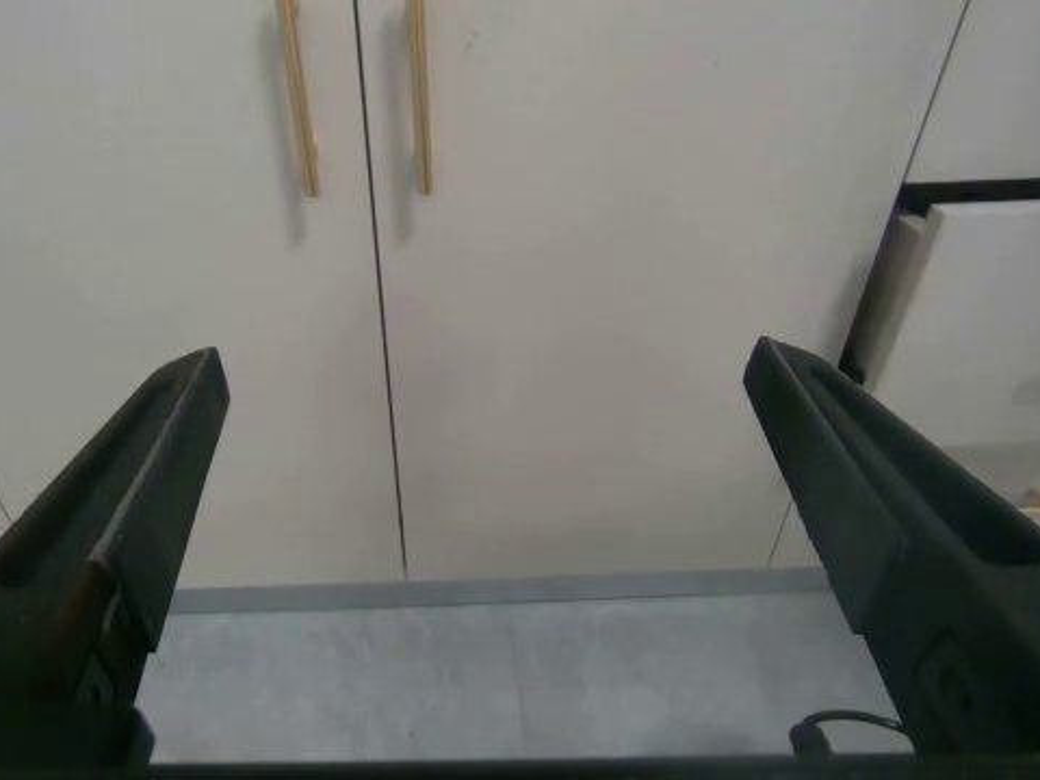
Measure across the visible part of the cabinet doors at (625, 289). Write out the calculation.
Actual size ~ 39.2 cm
Edge pixels: (386, 289), (859, 289)
Apparent size = 859 - 386 = 473 px
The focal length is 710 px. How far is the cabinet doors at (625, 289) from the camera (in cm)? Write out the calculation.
Distance from the camera = focal length * actual size / apparent size = 710 * 39.2 / 473 = 58.8 cm
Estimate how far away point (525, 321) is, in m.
0.60
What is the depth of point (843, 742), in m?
0.73
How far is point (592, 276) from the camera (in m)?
0.57
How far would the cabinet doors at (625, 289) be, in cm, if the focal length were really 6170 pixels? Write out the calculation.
Distance from the camera = focal length * actual size / apparent size = 6170 * 39.2 / 473 = 511.3 cm
